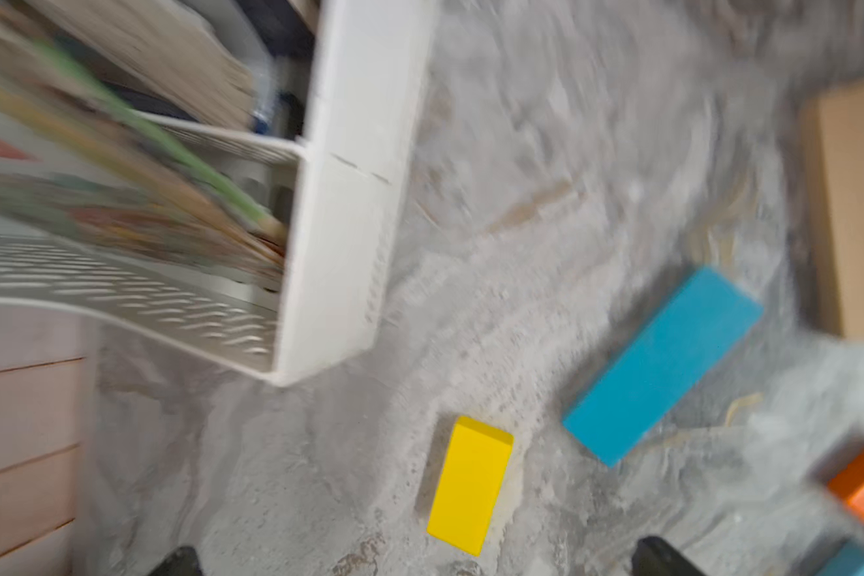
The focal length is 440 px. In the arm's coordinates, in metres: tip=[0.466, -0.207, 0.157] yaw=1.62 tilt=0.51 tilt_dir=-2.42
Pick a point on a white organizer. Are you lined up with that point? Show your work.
White organizer: pixel (319, 333)
Going straight down, the gripper lands at: (509, 393)
Gap right in the picture ≈ -0.068 m
Gap up in the picture ≈ 0.036 m
Picture right, in the arm's axes = (cos(yaw), sin(yaw)) = (cos(1.62), sin(1.62)) = (-0.049, 0.999)
Picture up, in the arm's axes = (-sin(yaw), cos(yaw)) = (-0.999, -0.049)
Move = gap right × picture right + gap up × picture up = -0.068 × (-0.049, 0.999) + 0.036 × (-0.999, -0.049) = (-0.033, -0.070) m
Target = tip + move = (0.466, -0.207) + (-0.033, -0.070) = (0.433, -0.277) m
Distance to move = √((-0.033)² + (-0.070)²) = 0.077 m
Lined up (within 0.02 m)? 0.077 ≥ 0.02, so no
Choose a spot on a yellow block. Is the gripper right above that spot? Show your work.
Yellow block: pixel (479, 447)
Going straight down, the gripper lands at: (509, 393)
Gap right in the picture ≈ -0.012 m
Gap up in the picture ≈ -0.022 m
Picture right, in the arm's axes = (cos(yaw), sin(yaw)) = (cos(1.62), sin(1.62)) = (-0.049, 0.999)
Picture up, in the arm's axes = (-sin(yaw), cos(yaw)) = (-0.999, -0.049)
Move = gap right × picture right + gap up × picture up = -0.012 × (-0.049, 0.999) + (-0.022) × (-0.999, -0.049) = (0.023, -0.011) m
Target = tip + move = (0.466, -0.207) + (0.023, -0.011) = (0.489, -0.218) m
Distance to move = √(0.023² + (-0.011)²) = 0.025 m
Lined up (within 0.02 m)? 0.025 ≥ 0.02, so no
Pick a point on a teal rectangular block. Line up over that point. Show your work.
Teal rectangular block: pixel (706, 316)
Going straight down, the gripper lands at: (509, 393)
Gap right in the picture ≈ 0.084 m
Gap up in the picture ≈ 0.041 m
Picture right, in the arm's axes = (cos(yaw), sin(yaw)) = (cos(1.62), sin(1.62)) = (-0.049, 0.999)
Picture up, in the arm's axes = (-sin(yaw), cos(yaw)) = (-0.999, -0.049)
Move = gap right × picture right + gap up × picture up = 0.084 × (-0.049, 0.999) + 0.041 × (-0.999, -0.049) = (-0.045, 0.082) m
Target = tip + move = (0.466, -0.207) + (-0.045, 0.082) = (0.421, -0.125) m
Distance to move = √((-0.045)² + 0.082²) = 0.094 m
Lined up before moving (within 0.02 m)? 0.094 ≥ 0.02, so no
